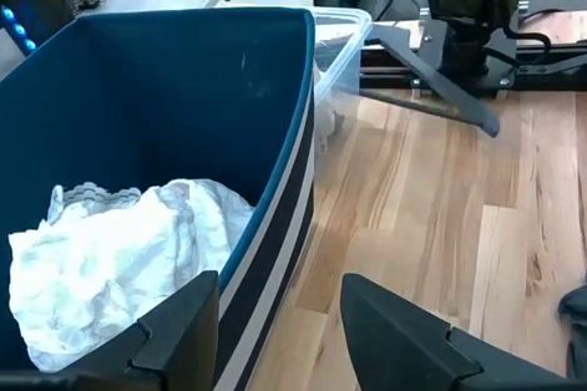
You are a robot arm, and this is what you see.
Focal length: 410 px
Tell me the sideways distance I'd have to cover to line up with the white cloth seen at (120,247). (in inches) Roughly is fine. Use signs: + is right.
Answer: -4
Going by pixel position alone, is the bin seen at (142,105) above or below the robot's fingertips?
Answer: above
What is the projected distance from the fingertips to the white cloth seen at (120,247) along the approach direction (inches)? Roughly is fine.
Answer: 8
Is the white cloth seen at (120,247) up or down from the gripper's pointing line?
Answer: down
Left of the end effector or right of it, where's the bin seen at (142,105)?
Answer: left
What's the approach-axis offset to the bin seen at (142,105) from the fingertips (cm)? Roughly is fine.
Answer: 39
